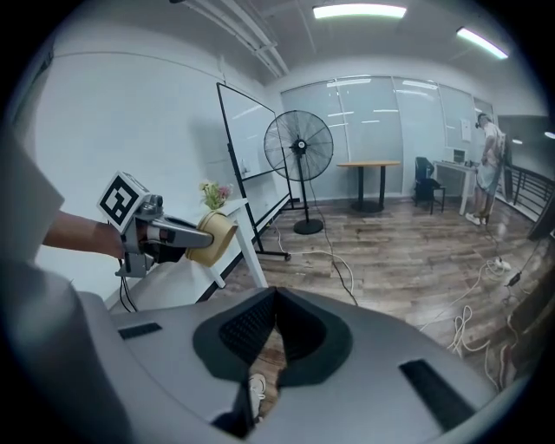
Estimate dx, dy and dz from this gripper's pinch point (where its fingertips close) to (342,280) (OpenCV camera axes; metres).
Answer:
(0.498, 0.396, 0.814)

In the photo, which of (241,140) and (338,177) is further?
(338,177)

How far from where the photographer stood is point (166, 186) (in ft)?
2.39

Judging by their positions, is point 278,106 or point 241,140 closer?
point 241,140

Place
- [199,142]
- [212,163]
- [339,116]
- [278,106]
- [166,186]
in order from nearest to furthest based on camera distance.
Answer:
[166,186] → [199,142] → [212,163] → [339,116] → [278,106]

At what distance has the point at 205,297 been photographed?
0.97 metres

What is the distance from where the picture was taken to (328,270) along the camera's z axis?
1.06 metres

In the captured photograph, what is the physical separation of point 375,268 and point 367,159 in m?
2.16

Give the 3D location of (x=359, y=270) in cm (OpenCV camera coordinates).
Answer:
(66.0, 39.1, 96.0)

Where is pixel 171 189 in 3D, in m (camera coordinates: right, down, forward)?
(-0.789, -0.246, 0.766)

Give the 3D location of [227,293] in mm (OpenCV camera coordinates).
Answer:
(-472, 626, 1036)

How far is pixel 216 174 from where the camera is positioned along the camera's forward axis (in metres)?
1.15

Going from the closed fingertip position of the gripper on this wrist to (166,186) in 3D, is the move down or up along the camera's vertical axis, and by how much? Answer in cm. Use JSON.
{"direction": "up", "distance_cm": 31.2}

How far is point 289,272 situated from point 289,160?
1216 mm

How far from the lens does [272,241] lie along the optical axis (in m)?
1.68

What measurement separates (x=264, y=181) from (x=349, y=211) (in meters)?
1.47

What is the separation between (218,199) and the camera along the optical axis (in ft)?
1.84

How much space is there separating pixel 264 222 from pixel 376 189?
233.7 centimetres

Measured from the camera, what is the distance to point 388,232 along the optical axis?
1.27 m

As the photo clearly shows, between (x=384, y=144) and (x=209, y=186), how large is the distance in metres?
2.91

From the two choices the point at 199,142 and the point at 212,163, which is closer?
the point at 199,142

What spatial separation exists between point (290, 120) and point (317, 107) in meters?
1.45

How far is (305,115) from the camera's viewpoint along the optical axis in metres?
1.14

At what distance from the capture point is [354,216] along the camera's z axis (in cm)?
179.6

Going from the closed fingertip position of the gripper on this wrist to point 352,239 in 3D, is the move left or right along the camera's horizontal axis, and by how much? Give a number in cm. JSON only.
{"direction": "right", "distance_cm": 80.9}

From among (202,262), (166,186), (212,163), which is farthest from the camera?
(212,163)

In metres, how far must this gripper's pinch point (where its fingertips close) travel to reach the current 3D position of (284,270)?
1.13
